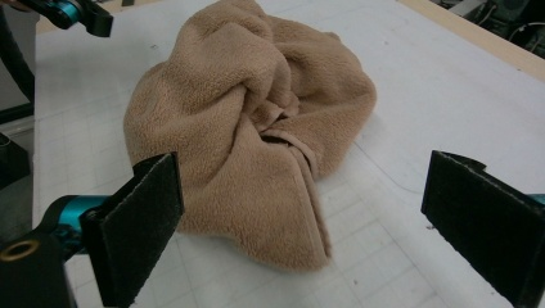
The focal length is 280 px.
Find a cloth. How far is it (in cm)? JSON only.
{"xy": [250, 122], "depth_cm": 20.5}
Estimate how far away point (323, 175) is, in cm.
22.5
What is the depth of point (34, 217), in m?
0.224
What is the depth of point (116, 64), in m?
0.346
